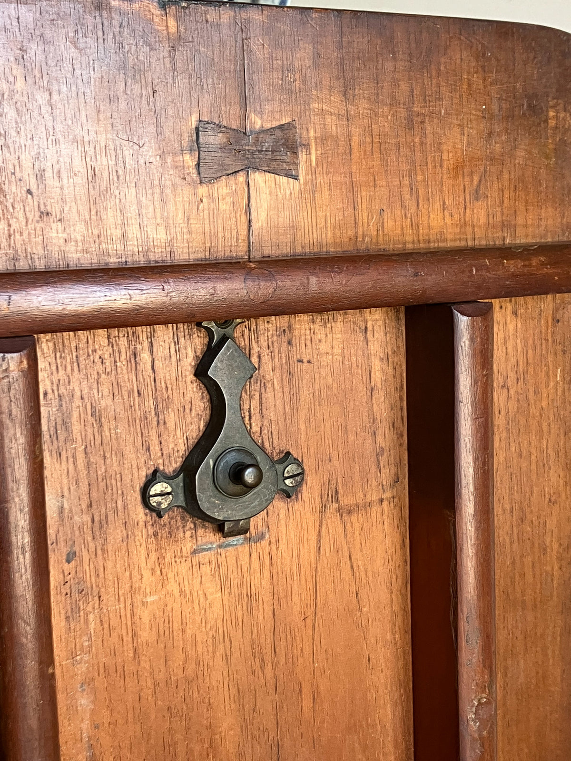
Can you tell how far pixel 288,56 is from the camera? ~14.8 in
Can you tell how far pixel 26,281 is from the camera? ~13.4 in
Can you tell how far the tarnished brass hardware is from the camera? ~15.1 in
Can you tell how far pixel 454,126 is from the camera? ~15.8 in
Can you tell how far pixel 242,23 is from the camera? ~14.5 in
